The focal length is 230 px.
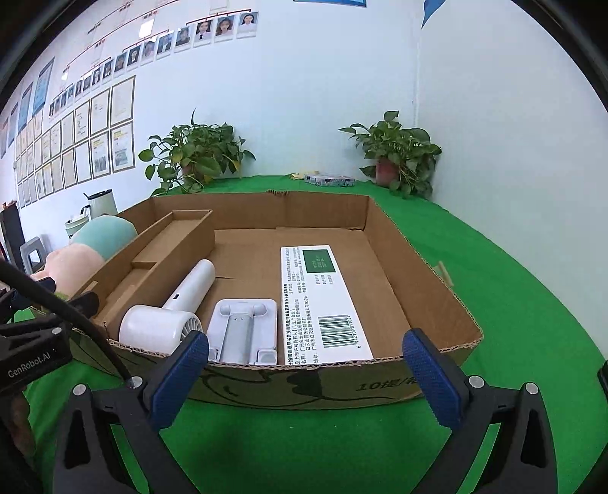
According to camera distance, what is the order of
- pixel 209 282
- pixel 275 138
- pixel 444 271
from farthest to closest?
pixel 275 138
pixel 444 271
pixel 209 282

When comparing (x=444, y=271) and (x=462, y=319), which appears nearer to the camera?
(x=462, y=319)

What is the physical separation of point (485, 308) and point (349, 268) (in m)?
0.217

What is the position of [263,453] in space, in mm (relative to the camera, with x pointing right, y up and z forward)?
(-27, -129, 118)

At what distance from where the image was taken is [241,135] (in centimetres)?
111.5

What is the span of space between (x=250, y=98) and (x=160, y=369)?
134.7cm

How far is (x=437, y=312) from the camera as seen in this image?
0.561 feet

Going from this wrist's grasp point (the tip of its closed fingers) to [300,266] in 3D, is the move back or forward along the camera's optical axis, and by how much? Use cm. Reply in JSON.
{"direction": "forward", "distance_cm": 11.7}

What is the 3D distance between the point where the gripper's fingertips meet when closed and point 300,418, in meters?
0.080

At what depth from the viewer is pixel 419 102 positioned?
0.911m

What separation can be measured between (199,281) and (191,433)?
16.0 centimetres

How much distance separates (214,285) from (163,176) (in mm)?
836

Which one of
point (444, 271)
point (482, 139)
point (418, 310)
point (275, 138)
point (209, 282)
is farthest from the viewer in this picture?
point (275, 138)

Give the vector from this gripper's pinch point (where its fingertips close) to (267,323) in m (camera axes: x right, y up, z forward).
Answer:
(-0.032, -0.017, 0.073)

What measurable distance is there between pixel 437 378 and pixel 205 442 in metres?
0.154

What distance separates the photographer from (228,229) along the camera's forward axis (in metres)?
0.445

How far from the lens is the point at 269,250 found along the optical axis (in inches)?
14.47

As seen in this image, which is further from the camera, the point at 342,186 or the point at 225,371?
the point at 342,186

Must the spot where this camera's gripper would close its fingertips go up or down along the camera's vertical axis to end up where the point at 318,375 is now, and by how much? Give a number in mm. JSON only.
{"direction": "down", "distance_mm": 22}

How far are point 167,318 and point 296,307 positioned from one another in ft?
0.341

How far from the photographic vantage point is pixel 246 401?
0.139 metres

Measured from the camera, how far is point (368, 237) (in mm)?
403

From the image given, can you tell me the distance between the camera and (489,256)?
42.2cm

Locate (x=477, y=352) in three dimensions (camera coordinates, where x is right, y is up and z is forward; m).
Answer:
(0.192, -0.098, 0.191)

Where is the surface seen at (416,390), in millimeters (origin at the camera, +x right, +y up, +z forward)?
(83, -93, 139)

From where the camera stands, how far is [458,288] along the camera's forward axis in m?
0.305

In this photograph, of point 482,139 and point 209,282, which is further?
point 482,139
